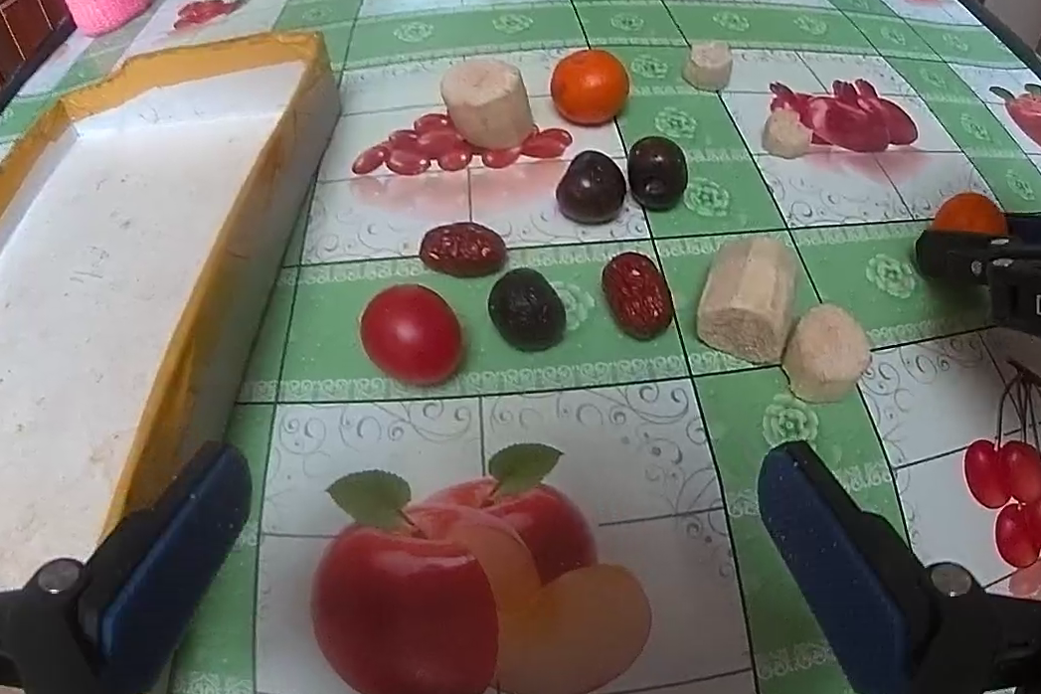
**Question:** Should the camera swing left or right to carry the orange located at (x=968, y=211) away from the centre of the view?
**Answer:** Left.

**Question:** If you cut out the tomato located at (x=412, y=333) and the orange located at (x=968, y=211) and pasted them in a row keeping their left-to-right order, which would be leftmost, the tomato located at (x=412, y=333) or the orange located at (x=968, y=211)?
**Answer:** The tomato.

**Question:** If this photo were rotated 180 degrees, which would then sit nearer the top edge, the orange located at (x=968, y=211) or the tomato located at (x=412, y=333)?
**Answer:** The tomato.

